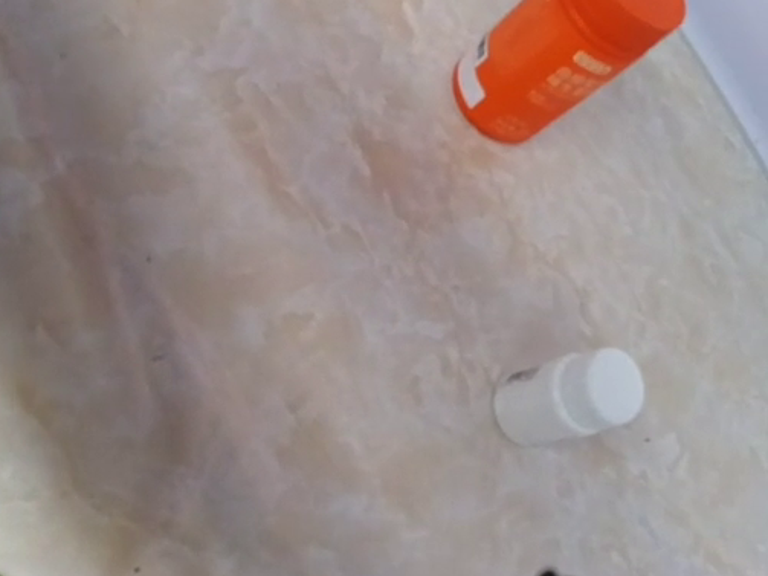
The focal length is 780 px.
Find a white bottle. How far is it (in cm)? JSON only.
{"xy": [582, 394], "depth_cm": 27.0}
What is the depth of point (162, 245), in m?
0.29
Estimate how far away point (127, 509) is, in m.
0.25
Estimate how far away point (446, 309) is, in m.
0.33
